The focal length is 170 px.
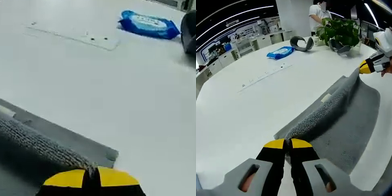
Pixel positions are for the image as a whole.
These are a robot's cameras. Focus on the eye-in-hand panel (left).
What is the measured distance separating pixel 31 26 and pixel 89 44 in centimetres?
19.5

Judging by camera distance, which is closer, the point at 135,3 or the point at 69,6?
the point at 69,6

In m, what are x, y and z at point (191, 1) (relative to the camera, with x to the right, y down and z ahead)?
(1.362, -1.351, 1.874)

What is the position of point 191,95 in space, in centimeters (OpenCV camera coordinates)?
(17.6, -0.3, 28.7)

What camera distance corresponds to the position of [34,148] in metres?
0.128

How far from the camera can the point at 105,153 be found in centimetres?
19.6

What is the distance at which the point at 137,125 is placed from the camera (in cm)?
23.3

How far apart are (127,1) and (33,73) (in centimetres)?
61.9

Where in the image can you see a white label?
[5, 111]

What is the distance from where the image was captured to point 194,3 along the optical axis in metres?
1.837

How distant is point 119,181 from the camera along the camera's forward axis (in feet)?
0.292

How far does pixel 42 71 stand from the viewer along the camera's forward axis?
0.294 m

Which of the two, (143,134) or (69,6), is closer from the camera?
(143,134)

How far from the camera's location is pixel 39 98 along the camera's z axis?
25.0 cm

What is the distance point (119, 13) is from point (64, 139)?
1.675 feet

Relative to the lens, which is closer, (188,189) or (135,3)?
(188,189)

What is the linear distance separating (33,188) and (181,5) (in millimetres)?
2651

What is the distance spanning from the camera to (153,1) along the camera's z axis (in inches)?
83.18
